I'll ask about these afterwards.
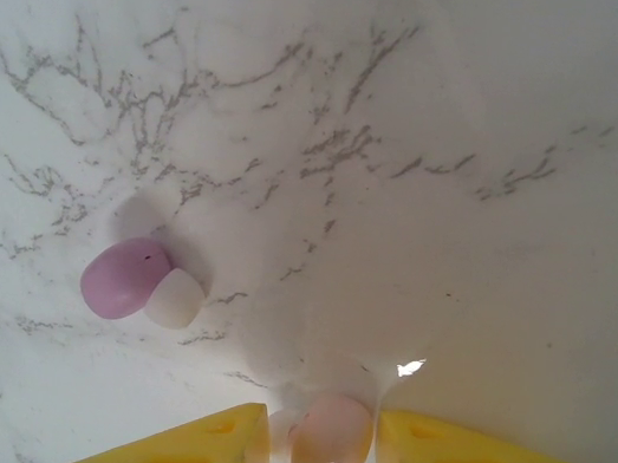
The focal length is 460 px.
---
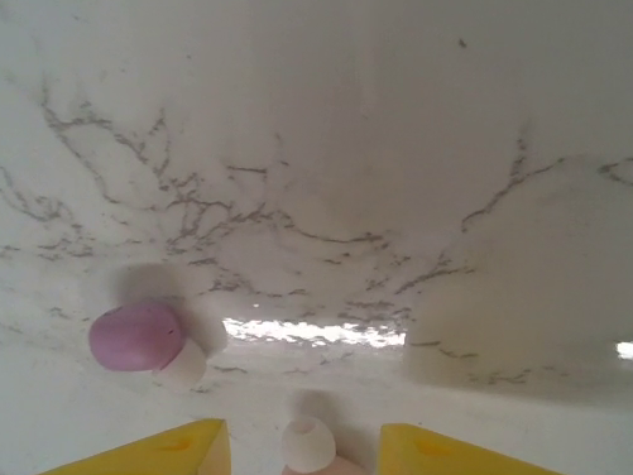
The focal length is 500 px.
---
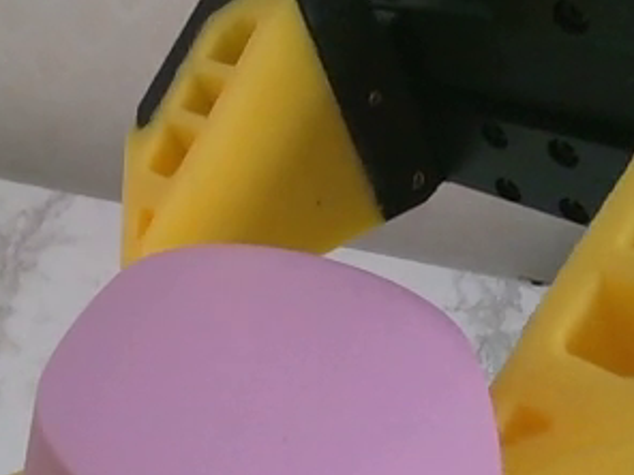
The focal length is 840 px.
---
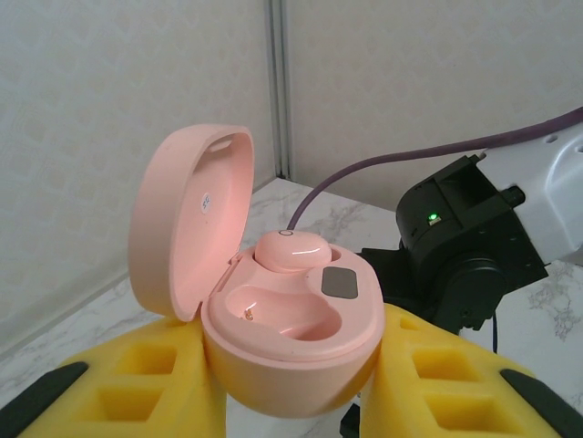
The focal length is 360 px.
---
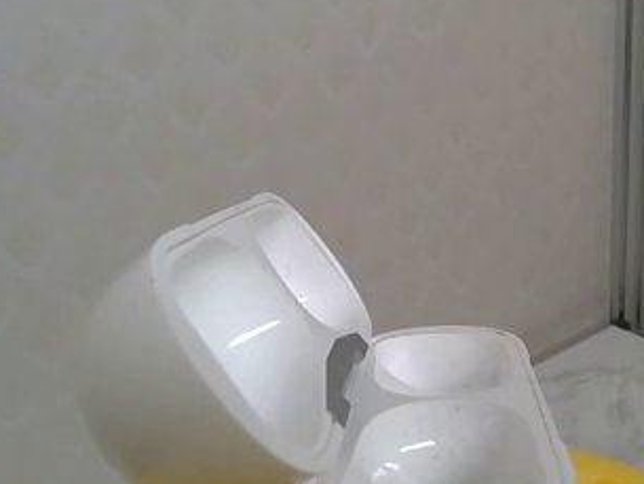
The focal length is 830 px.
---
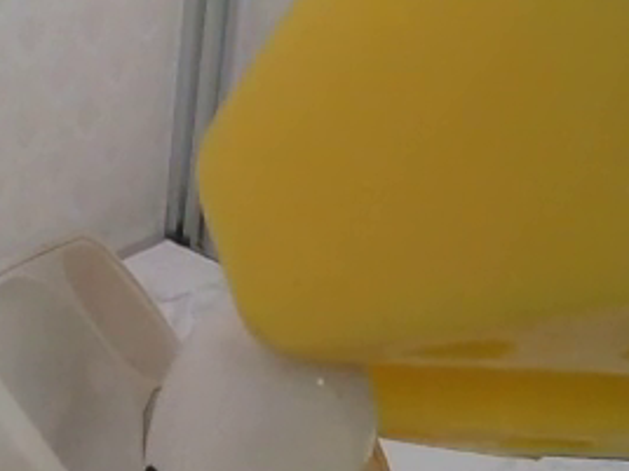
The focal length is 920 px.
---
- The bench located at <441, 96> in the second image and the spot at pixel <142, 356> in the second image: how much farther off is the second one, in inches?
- approximately 1.1 in
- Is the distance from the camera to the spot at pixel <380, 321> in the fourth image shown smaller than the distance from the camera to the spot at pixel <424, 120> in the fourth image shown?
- yes
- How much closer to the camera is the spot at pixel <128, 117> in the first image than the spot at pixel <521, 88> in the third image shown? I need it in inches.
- 2.8 in
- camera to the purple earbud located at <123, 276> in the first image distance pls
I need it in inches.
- approximately 3.6 in
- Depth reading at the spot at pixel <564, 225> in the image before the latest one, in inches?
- approximately 35.3 in
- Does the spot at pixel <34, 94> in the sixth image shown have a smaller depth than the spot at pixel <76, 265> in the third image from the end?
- no
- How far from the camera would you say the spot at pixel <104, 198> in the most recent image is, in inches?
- approximately 31.1 in
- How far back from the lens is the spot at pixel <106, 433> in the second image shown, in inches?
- approximately 5.7 in
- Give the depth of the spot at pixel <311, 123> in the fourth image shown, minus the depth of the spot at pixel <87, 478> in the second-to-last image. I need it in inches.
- 7.7 in
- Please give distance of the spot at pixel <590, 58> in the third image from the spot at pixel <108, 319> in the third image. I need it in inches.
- approximately 3.9 in
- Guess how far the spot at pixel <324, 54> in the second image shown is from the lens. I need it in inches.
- approximately 3.2 in
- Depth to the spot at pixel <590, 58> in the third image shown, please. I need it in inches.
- approximately 5.7 in
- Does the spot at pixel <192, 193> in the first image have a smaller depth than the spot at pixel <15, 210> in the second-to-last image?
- yes
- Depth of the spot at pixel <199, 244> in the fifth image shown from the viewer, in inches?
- approximately 3.1 in
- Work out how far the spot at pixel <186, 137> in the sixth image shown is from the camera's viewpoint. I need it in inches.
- approximately 33.2 in
